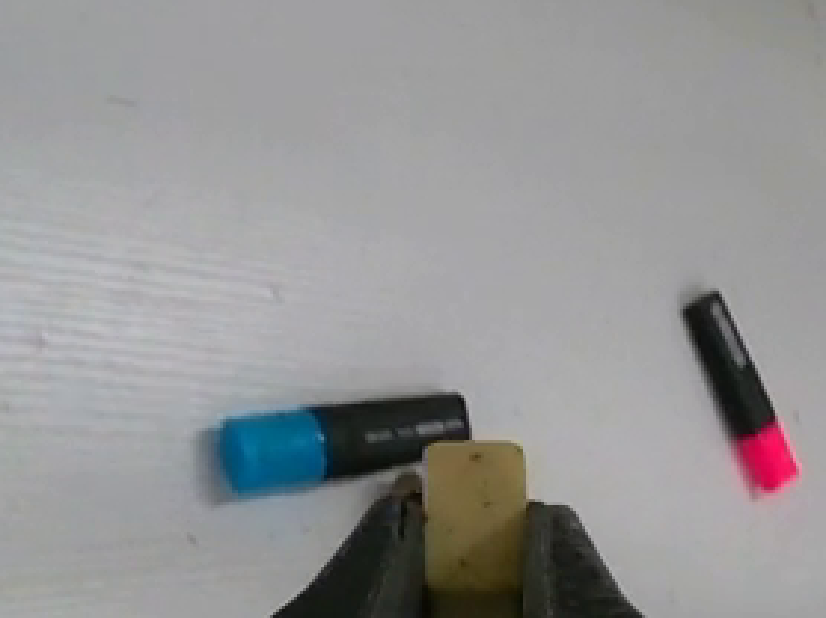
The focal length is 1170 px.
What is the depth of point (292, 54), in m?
0.437
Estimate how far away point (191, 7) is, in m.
0.410
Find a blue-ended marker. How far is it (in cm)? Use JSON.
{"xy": [328, 441], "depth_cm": 40.3}
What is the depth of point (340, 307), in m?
0.435
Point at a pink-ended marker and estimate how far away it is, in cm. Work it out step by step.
Pixel: (771, 467)
Edge pixels: (697, 302), (781, 489)
Apparent span = sqrt((781 - 697)^2 + (489 - 302)^2) = 205 px
Physical span ≈ 10.4 cm
Depth = focal length * physical span / apparent span = 1170 * 10.4 / 205 = 59.4 cm
